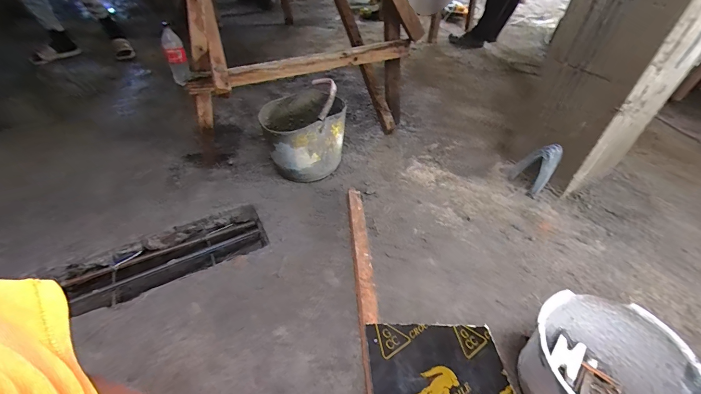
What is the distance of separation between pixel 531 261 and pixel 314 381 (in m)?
0.715

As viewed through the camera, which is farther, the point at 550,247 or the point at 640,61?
the point at 550,247

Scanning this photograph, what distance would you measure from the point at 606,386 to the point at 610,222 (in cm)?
60.4

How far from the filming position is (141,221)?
3.458ft

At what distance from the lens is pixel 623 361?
688mm

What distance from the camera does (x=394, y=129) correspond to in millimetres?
1450

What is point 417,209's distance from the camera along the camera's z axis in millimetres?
1115

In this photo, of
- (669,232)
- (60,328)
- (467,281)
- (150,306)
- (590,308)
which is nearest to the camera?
(60,328)

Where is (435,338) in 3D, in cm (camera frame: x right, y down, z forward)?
(20.1, 33.4, 74.6)

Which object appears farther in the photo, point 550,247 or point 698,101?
point 698,101

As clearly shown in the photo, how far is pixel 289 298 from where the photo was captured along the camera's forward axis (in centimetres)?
83.5

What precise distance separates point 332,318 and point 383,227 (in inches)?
13.87

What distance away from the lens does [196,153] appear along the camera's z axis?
1264 mm

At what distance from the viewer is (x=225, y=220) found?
105.5 centimetres

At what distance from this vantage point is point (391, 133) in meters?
1.419

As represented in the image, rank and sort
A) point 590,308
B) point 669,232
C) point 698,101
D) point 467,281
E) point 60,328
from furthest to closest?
point 698,101 → point 669,232 → point 467,281 → point 590,308 → point 60,328

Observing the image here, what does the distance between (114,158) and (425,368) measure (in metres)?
1.280

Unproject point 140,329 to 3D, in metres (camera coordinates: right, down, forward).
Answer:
(-0.500, 0.315, 0.754)

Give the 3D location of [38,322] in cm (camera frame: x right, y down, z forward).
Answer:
(-19.7, 8.0, 20.1)

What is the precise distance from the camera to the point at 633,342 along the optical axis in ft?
2.175

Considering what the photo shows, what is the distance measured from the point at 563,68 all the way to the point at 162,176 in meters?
1.415

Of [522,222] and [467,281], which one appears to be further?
[522,222]

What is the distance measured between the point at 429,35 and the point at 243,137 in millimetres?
1782
